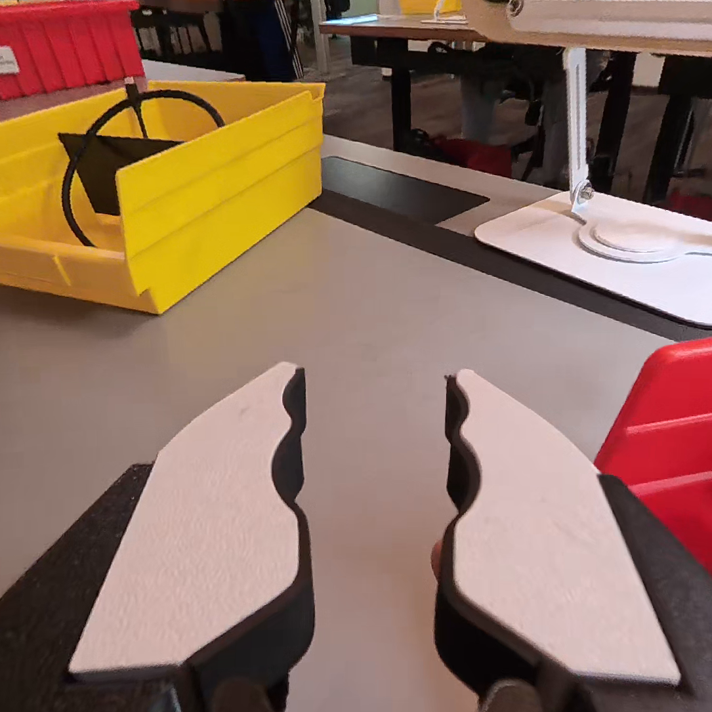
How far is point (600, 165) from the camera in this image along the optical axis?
6.255ft

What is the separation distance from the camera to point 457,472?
0.342 ft

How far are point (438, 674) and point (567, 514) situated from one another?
0.411ft

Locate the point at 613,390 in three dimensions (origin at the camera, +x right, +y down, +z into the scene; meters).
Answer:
(0.146, 0.021, 0.291)

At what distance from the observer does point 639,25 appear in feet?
1.065

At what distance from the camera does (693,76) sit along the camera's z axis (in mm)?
1378

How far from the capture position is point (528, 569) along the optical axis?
7.1 centimetres

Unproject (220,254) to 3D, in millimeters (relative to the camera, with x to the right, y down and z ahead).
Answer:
(-108, -79, 445)

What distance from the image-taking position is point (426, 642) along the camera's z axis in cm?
18.2

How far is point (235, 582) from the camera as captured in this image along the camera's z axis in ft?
0.230

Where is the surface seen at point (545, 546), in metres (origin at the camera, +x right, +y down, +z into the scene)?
(0.028, 0.029, 0.075)

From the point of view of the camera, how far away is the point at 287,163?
507mm

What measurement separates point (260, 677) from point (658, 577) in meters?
0.057

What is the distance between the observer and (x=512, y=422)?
104 millimetres
